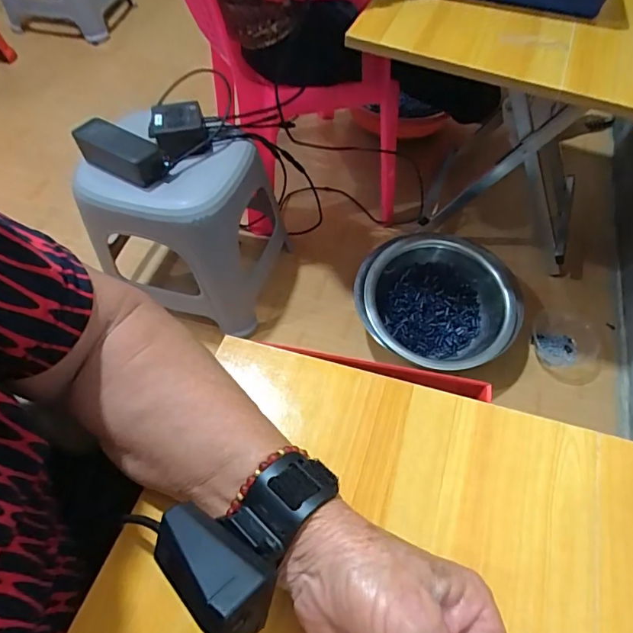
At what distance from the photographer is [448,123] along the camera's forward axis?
1230 mm

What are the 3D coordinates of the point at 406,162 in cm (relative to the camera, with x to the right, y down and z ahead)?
(22.0, -35.7, 109.9)

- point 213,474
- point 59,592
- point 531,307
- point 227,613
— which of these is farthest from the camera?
point 531,307

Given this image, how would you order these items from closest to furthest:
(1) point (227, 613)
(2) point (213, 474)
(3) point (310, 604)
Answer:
(1) point (227, 613), (3) point (310, 604), (2) point (213, 474)

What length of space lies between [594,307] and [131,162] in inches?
38.25

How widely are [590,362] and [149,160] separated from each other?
2.985ft

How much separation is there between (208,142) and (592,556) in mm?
819

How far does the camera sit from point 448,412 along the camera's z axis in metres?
0.33

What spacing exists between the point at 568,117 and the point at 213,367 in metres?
0.75

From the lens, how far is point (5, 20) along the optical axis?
1747mm

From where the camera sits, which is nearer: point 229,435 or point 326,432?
point 229,435

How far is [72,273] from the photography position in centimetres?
28.5

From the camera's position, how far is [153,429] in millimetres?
280

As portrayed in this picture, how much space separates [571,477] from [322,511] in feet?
0.62

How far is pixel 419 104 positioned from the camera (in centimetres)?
127.6

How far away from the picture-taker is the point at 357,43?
2.188 ft

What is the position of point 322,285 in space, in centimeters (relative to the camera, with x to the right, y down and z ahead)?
(2.4, -6.4, 108.1)

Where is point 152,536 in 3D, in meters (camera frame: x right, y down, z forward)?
(-0.100, 0.140, 0.297)

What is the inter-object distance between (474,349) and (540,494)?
2.083 feet

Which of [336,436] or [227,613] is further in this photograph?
[336,436]

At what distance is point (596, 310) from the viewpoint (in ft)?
3.24

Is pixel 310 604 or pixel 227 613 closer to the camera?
pixel 227 613

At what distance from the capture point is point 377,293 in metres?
0.96
